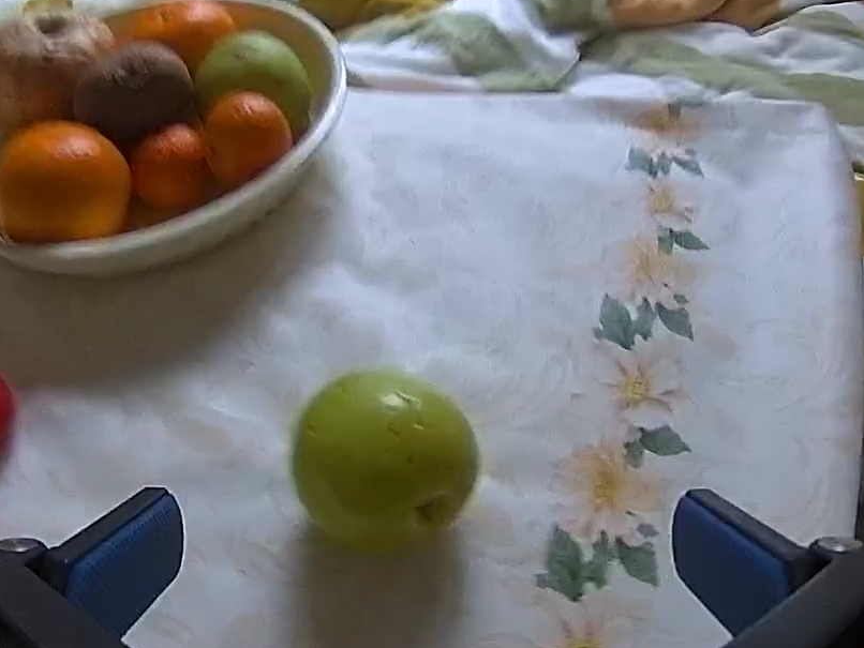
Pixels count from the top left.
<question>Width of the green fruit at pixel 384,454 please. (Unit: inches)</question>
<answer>2.0in</answer>
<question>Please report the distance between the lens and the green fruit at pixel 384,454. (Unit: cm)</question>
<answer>20.4cm</answer>
